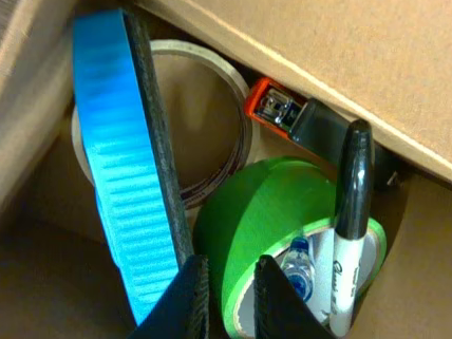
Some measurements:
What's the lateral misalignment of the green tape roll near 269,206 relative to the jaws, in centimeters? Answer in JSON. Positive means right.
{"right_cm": 1.5}
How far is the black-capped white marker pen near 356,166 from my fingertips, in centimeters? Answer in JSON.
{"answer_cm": 5.7}
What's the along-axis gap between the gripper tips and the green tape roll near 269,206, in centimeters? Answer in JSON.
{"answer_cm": 5.3}
